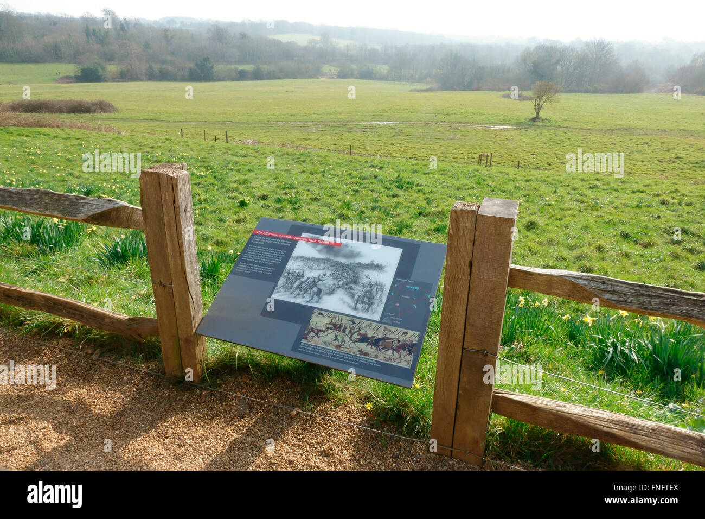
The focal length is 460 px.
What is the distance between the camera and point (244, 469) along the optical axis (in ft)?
8.80

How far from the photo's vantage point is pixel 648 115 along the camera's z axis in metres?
62.7

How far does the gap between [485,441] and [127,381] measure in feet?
8.64

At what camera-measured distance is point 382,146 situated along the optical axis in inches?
1587

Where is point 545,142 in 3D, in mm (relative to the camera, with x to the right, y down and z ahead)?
(20179, -12232, 47656)

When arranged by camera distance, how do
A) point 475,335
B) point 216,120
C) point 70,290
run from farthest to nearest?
point 216,120, point 70,290, point 475,335

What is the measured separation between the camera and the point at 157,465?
272cm

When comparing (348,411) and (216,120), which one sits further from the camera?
(216,120)

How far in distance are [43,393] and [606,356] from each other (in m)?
4.57

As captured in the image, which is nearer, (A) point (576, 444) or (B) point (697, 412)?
(A) point (576, 444)

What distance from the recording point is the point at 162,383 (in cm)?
344

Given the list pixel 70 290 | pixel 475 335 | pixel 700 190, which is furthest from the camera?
pixel 700 190

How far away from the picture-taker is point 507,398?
8.43ft

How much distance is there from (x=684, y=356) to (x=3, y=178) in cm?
1626

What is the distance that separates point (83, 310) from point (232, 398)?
145 centimetres

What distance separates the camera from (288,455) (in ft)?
9.16

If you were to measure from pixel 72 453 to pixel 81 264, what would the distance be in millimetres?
3347

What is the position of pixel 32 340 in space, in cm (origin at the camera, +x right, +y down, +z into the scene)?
(-281, 71, 400)

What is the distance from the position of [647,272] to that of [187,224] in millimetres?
11707

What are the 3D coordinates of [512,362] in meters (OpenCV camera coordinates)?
(0.96, 0.62, 2.74)

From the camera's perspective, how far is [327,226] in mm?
3359

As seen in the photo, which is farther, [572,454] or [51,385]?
[51,385]
